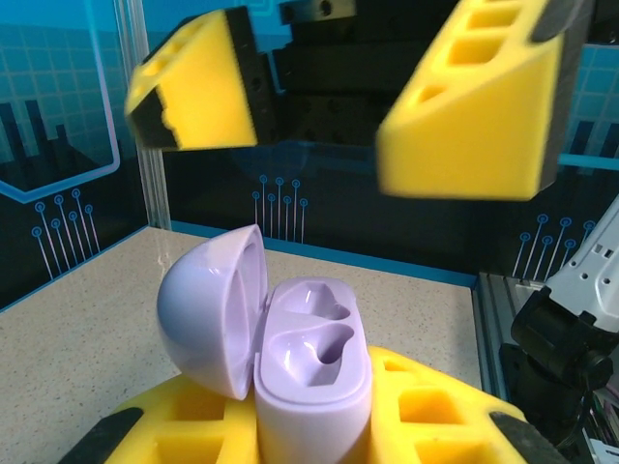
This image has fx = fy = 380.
[request] Which is farther out, the point at (549, 283) or the lilac charging case at (311, 361)?
1: the lilac charging case at (311, 361)
2: the point at (549, 283)
[reply] 2
[request] Which has the larger distance to the camera, the point at (556, 229) or the point at (254, 104)?
1: the point at (556, 229)
2: the point at (254, 104)
[reply] 1
[request] Depth estimate for the point at (593, 419), please.
1: 0.774m
2: 0.441m
3: 0.143m
4: 0.251m
[reply] 2
[request] Say the depth of the point at (283, 144).
1: 0.462m
2: 1.222m
3: 1.986m
4: 0.751m
[reply] 4
[request] Need to know how much deeper the point at (101, 310) is than the point at (212, 144).
1: 1.063m
2: 0.275m
3: 0.432m
4: 0.678m
[reply] 3
[request] Between the point at (556, 229) and the lilac charging case at (311, 361), how far is it?
1: 0.245m
2: 0.423m
3: 0.729m
[reply] 3
